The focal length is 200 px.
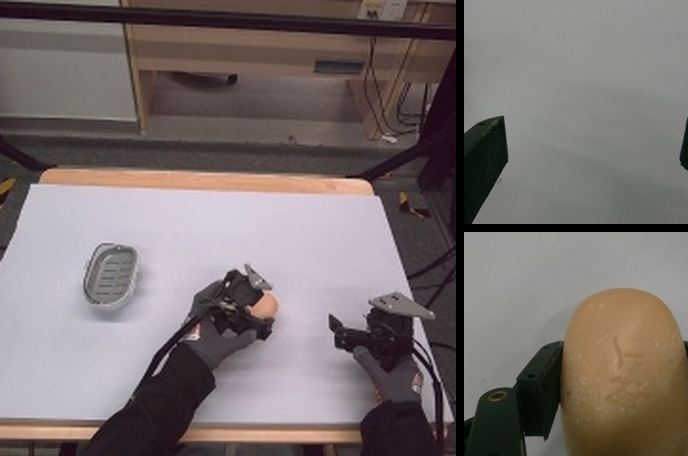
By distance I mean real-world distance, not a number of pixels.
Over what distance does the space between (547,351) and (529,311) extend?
0.076m

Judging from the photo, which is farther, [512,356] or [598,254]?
[598,254]

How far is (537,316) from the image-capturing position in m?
0.155

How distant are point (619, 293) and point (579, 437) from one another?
0.200 ft

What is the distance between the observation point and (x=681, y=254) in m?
0.161

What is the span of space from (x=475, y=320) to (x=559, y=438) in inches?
4.14

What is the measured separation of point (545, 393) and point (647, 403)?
1.39 inches

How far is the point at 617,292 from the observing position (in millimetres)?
90

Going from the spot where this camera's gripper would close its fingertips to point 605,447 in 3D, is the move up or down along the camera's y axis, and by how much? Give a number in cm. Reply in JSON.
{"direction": "down", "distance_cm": 2.7}

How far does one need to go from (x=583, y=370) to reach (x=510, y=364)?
0.270 feet

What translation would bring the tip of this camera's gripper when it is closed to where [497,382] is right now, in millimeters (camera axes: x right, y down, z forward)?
(-74, 18, 29)

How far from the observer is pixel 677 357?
75 millimetres

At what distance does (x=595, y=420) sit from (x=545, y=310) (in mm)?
105

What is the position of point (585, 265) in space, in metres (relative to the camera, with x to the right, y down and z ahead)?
(0.008, -0.064, 0.167)

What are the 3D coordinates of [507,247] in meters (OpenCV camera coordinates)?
(-0.058, -0.084, 0.183)

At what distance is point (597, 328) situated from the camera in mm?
80

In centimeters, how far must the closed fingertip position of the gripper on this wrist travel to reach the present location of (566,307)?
6.4

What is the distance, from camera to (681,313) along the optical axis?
0.466 ft

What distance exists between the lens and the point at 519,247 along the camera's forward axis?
18.2 centimetres

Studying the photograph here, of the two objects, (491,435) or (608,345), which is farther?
(608,345)

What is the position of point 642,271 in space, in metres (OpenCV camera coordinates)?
(0.054, -0.059, 0.159)

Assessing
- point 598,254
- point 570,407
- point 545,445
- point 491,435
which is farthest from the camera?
point 598,254

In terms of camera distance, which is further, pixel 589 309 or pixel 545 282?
pixel 545 282

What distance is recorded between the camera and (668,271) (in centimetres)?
15.6

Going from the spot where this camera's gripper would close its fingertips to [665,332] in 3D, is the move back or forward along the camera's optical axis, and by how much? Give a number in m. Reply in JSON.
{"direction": "back", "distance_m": 0.033}

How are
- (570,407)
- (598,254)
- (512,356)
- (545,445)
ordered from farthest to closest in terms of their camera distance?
(598,254) > (512,356) > (545,445) > (570,407)

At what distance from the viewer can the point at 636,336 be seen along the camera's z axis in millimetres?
75
